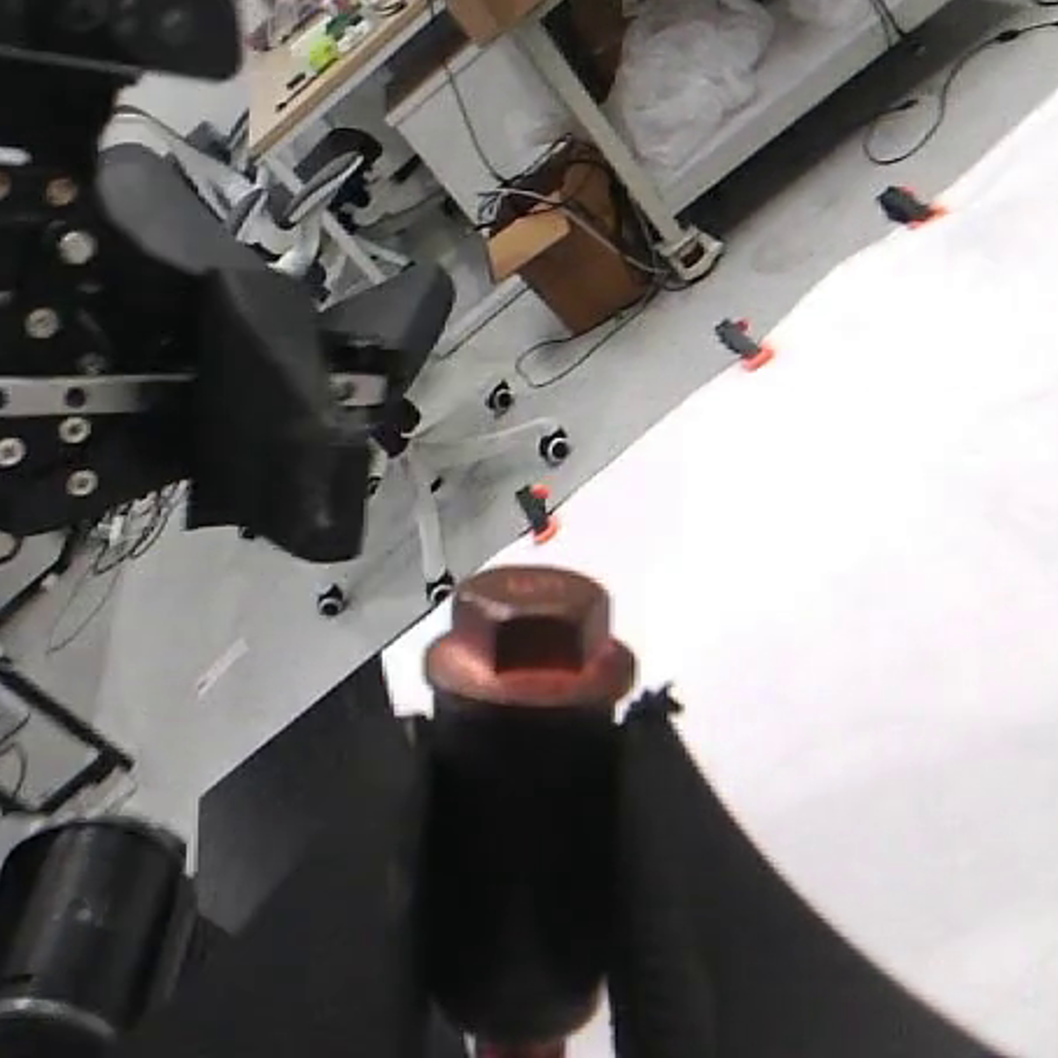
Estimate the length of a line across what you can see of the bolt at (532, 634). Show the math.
True span ~ 1.3 cm
Edges: (528, 704), (536, 569)
Span in pixels = sqrt((536 - 528)**2 + (704 - 569)**2) = 135 px
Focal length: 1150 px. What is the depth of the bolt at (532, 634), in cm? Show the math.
Depth = focal length * true span / span in pixels = 1150 * 1.3 / 135 = 11.1 cm
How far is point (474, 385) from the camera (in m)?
2.93
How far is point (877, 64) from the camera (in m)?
2.69
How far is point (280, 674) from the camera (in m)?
2.51
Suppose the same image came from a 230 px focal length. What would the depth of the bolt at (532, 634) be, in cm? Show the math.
Depth = focal length * true span / span in pixels = 230 * 1.3 / 135 = 2.2 cm
